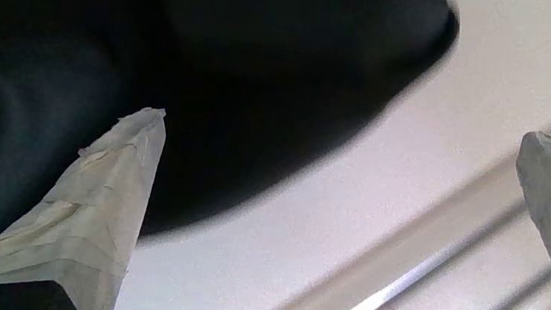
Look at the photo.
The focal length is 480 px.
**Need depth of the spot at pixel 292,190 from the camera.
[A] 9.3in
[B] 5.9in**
A

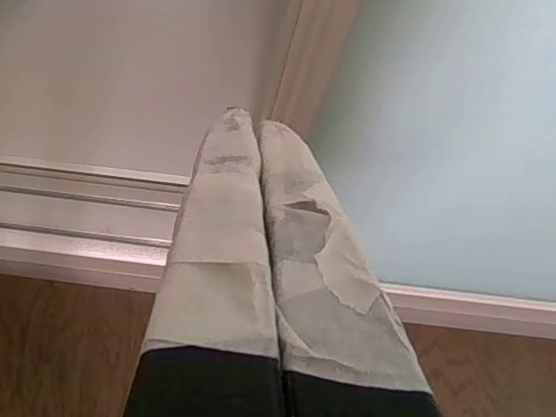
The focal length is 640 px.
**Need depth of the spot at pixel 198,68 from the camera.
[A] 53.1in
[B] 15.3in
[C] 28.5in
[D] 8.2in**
C

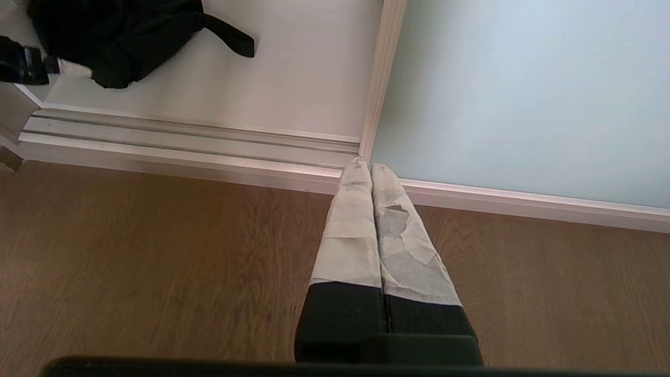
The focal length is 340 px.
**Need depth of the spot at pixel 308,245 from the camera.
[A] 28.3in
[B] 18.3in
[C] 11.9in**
A

